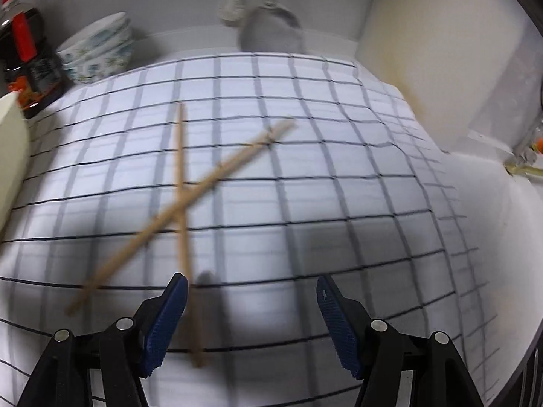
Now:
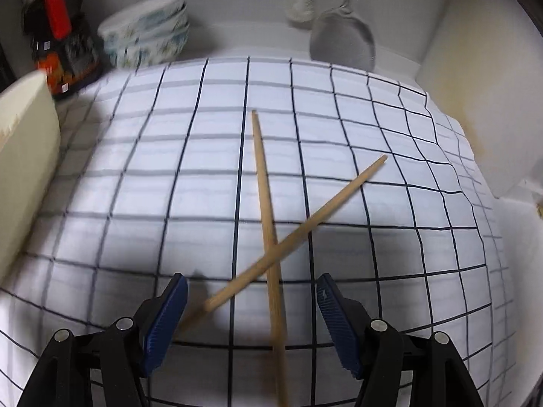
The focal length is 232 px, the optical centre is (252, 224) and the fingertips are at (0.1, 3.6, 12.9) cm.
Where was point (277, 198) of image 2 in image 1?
[194, 165]
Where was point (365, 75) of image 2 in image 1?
[289, 56]
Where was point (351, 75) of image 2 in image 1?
[274, 58]
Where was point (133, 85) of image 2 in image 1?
[86, 95]
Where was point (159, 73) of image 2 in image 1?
[107, 82]
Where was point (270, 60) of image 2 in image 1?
[200, 58]
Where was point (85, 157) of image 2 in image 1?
[49, 159]
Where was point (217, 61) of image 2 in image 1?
[155, 65]
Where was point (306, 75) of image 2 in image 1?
[231, 66]
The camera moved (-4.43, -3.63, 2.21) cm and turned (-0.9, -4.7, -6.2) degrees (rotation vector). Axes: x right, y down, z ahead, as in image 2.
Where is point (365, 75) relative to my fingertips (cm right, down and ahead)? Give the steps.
Same point in image 1: (289, 56)
Lens distortion: too large to triangulate
Depth by eye ~ 20.9 cm
Right of the camera ~ 13.5 cm
Down from the camera ~ -17.7 cm
Offset = (right, down, depth) - fingertips = (13.5, -17.7, 20.9) - (0.1, 3.6, 12.9) = (13.4, -21.3, 8.0) cm
Between the fingers? no
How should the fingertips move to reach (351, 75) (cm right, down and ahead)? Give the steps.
Same point in image 1: (274, 58)
Lens distortion: too large to triangulate
Depth by eye ~ 21.1 cm
Right of the camera ~ 11.6 cm
Down from the camera ~ -17.4 cm
Offset = (right, down, depth) - fingertips = (11.6, -17.4, 21.1) - (0.1, 3.6, 12.9) = (11.5, -21.0, 8.2) cm
Between the fingers? no
